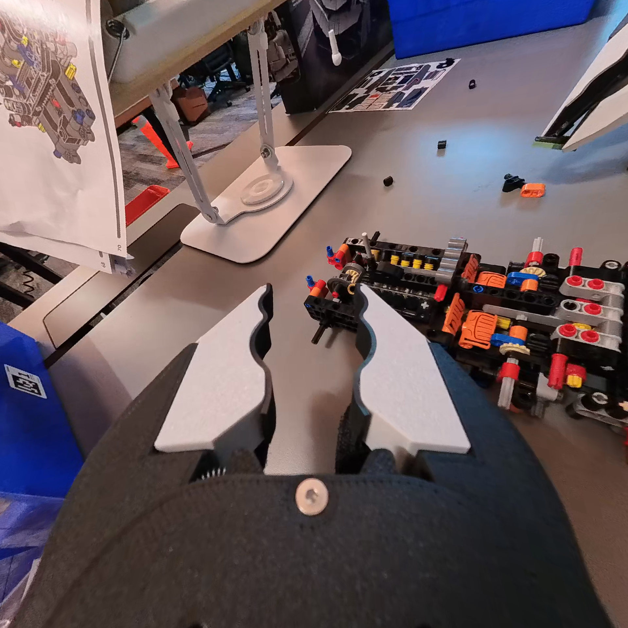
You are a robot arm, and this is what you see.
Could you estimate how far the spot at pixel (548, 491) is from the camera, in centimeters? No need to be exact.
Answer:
5 cm.
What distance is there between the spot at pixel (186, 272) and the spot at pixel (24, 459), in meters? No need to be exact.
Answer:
0.21 m.
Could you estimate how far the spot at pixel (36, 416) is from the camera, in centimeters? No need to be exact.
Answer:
21 cm.
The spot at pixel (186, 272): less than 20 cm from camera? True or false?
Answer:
False.
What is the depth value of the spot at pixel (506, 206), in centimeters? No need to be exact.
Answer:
22 cm.
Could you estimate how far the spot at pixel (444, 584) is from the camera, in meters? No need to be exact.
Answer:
0.04 m.
